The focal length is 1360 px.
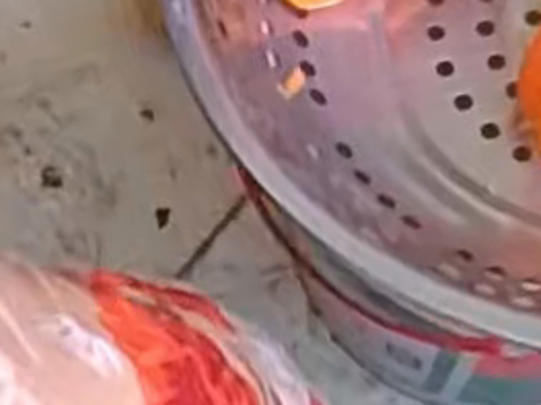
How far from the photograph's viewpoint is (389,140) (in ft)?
1.74

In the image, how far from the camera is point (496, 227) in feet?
1.68

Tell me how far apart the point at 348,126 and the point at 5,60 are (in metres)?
0.36

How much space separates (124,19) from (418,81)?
0.33 meters

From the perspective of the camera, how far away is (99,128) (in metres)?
0.82

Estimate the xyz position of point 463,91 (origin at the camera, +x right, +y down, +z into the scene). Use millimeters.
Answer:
(78, -45, 545)

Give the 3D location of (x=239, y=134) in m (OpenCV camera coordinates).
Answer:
(-0.010, -0.022, 0.451)

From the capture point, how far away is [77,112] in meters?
0.82

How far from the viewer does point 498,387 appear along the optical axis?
0.74 metres

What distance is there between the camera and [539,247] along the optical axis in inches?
19.84

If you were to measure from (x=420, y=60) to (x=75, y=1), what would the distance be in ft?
1.12

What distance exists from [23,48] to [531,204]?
409 mm

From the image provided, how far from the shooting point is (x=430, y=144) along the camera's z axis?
53.2 centimetres

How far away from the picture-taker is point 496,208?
518mm

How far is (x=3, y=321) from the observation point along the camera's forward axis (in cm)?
27.7

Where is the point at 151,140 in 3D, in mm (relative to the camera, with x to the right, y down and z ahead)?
(-71, -37, 814)
